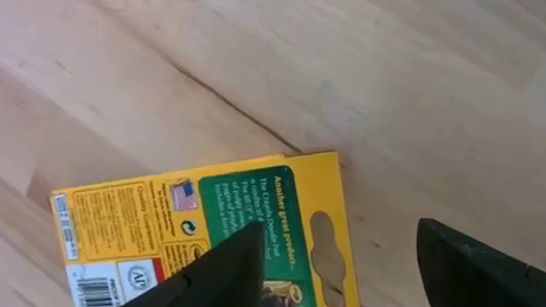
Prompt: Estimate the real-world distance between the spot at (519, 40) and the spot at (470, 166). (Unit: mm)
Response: 35 mm

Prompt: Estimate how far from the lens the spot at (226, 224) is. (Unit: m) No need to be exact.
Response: 0.12 m

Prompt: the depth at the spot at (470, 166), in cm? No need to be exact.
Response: 10 cm

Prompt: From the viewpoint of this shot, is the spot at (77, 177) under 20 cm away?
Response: Yes

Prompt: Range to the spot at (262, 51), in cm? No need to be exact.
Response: 12 cm

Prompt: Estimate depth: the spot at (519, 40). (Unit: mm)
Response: 97 mm

